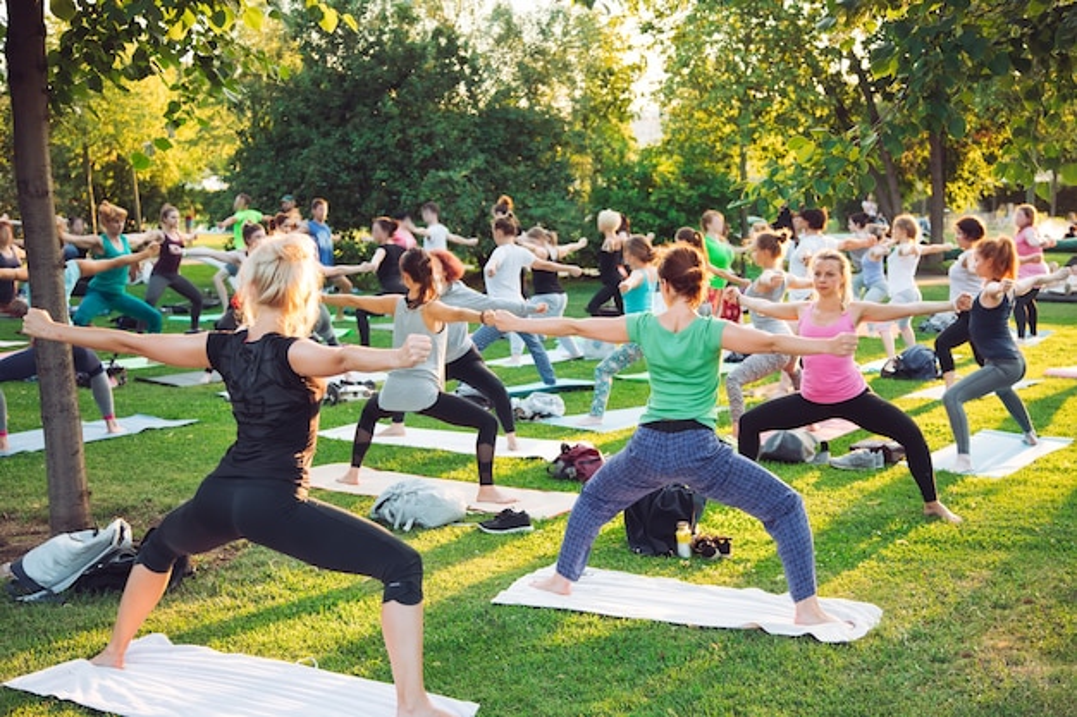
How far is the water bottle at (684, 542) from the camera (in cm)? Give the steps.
Edges: (683, 520), (686, 558)
Actual span: about 22.5 cm
Span in pixels = sqrt((686 - 683)^2 + (558 - 520)^2) = 38 px
Focal length: about 1140 px
Depth = focal length * actual span / span in pixels = 1140 * 22.5 / 38 = 675.0 cm
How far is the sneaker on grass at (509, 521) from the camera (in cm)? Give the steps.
Edges: (478, 524), (532, 521)
Actual span: about 34.9 cm
Span in pixels = sqrt((532 - 478)^2 + (524 - 521)^2) = 54 px
Depth = focal length * actual span / span in pixels = 1140 * 34.9 / 54 = 736.8 cm
